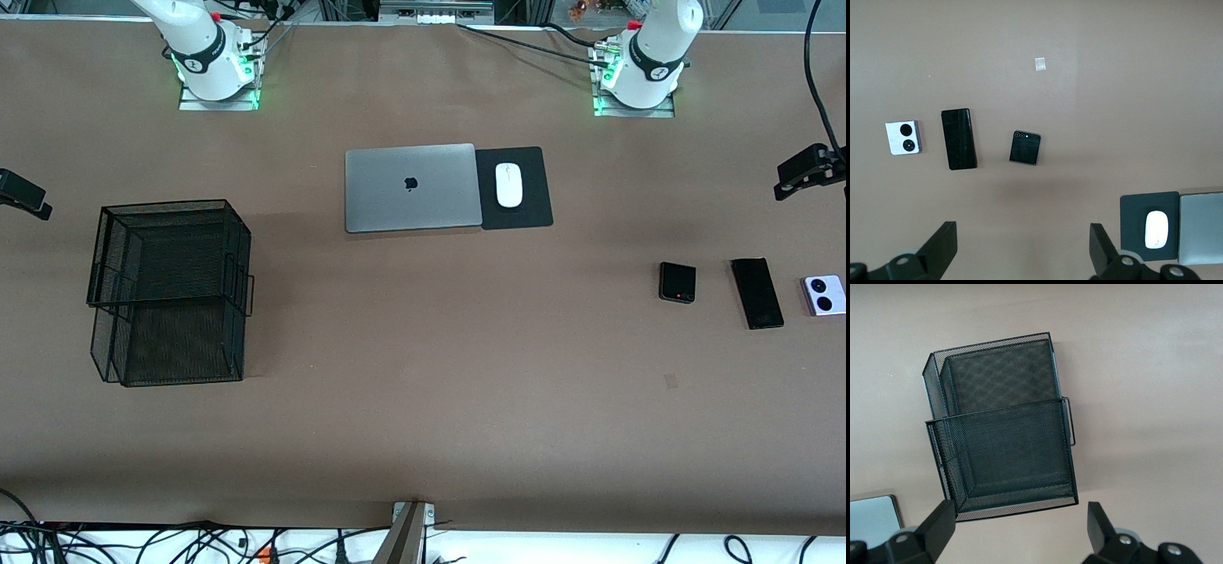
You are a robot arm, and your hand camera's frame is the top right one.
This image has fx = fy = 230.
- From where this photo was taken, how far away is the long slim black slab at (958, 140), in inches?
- 22.8 in.
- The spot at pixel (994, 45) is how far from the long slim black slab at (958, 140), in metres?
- 0.253 m.
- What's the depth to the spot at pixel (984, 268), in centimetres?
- 65.0 cm.
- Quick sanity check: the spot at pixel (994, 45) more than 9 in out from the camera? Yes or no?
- Yes.
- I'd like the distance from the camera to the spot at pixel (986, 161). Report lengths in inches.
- 23.7 in.
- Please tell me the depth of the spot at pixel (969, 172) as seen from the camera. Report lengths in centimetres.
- 60.6 cm.
